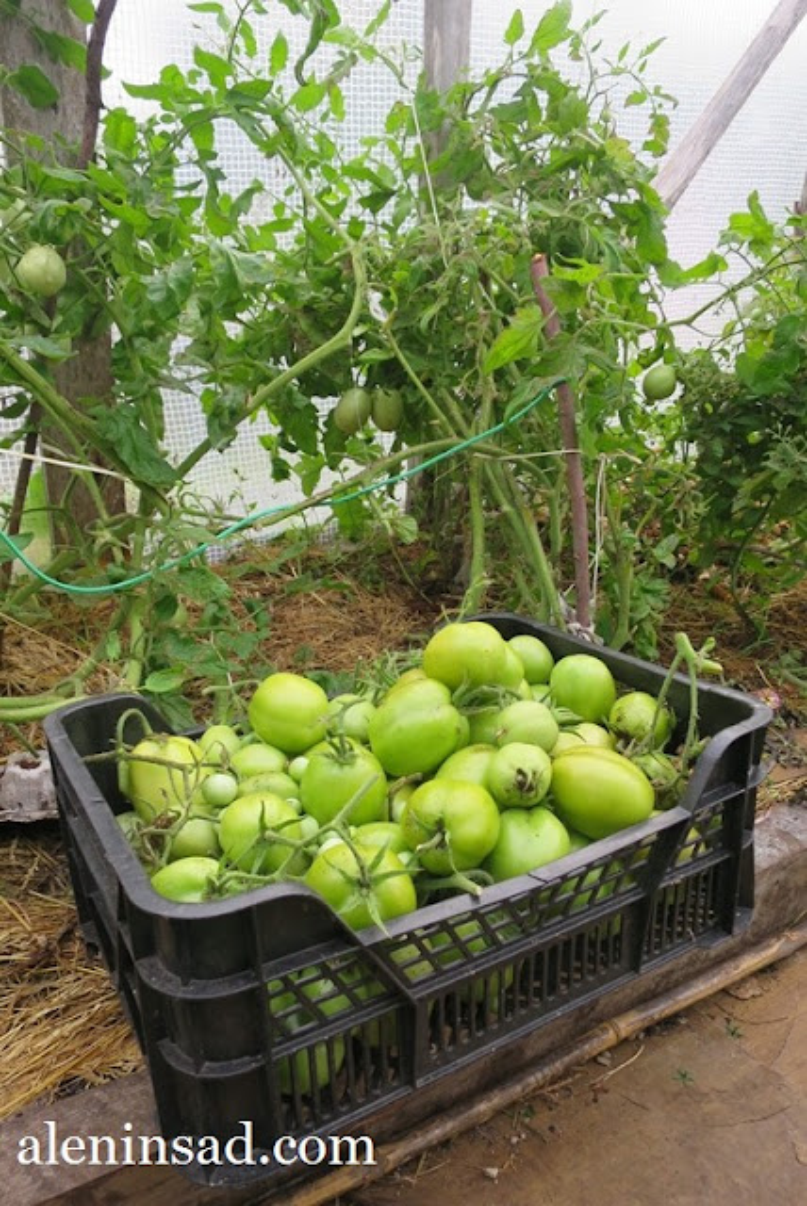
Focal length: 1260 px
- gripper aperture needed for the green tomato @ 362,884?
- 7.4 centimeters
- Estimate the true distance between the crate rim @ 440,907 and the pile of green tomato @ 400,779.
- 16.1 centimeters
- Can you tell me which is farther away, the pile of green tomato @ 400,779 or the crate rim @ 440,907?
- the pile of green tomato
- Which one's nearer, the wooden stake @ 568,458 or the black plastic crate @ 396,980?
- the black plastic crate
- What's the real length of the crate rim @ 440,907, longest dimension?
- 44.9 centimeters
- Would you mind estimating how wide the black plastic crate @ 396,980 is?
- 43.6 centimeters
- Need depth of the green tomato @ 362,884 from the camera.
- 81.4 centimeters
